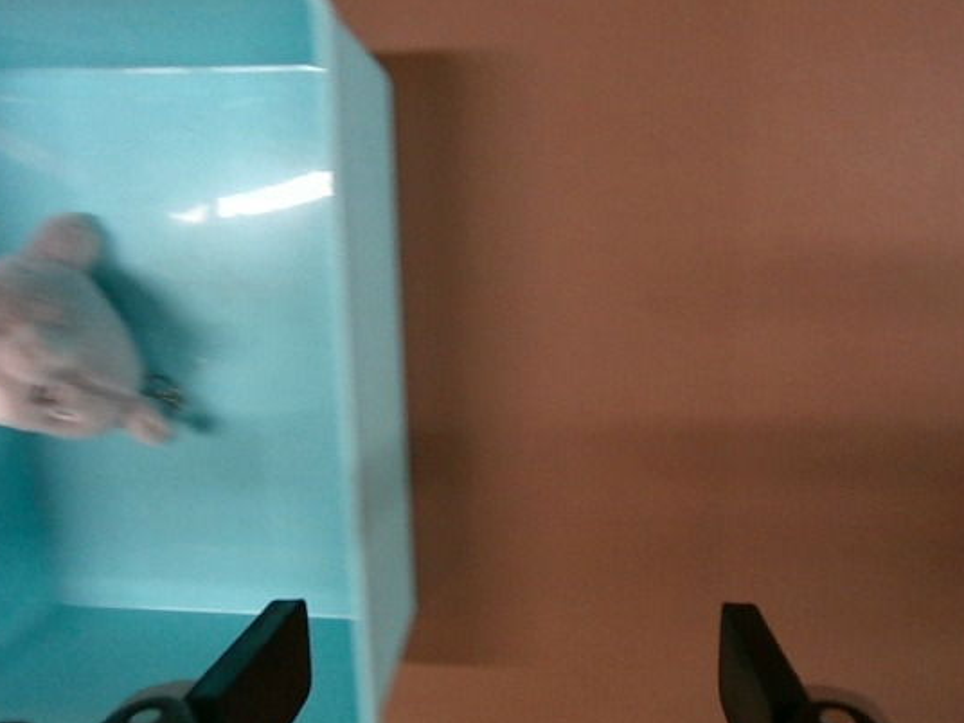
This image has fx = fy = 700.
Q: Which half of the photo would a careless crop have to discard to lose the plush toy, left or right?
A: left
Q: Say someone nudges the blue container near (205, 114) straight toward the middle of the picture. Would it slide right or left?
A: right
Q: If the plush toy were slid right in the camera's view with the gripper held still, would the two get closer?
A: yes
